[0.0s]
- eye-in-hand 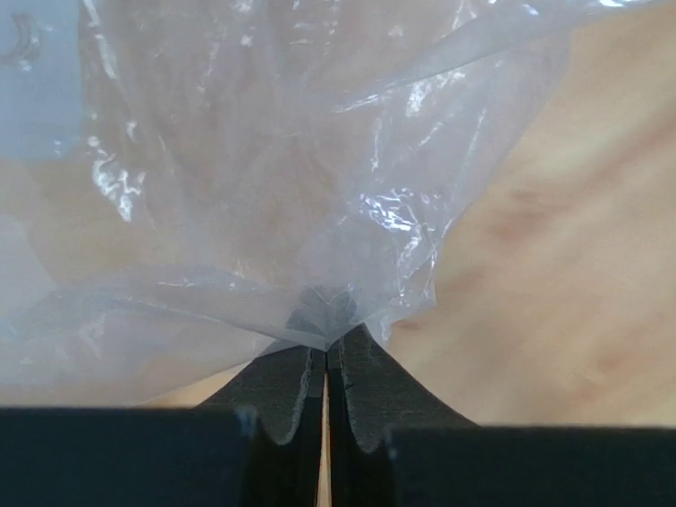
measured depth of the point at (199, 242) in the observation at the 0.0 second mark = 9.2 inches.
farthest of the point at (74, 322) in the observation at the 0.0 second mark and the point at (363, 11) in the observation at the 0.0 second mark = The point at (74, 322) in the observation at the 0.0 second mark.
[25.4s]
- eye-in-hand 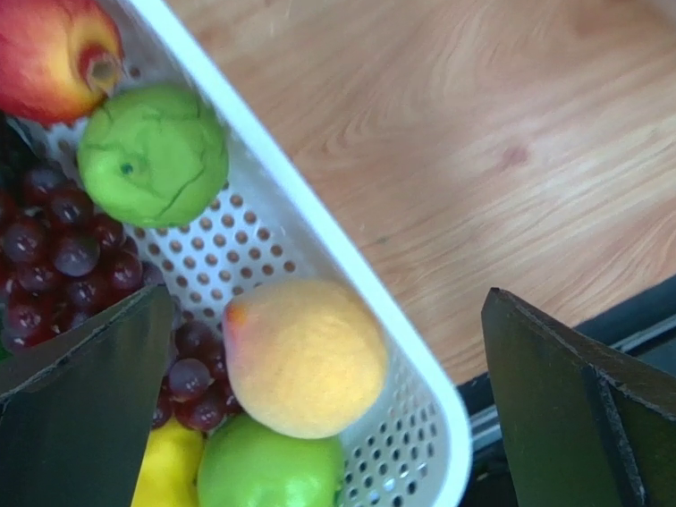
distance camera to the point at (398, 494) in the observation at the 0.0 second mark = 1.3 inches.
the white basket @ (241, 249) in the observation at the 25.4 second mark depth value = 12.8 inches.
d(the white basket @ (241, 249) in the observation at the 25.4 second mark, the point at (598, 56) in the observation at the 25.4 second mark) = 8.8 inches.
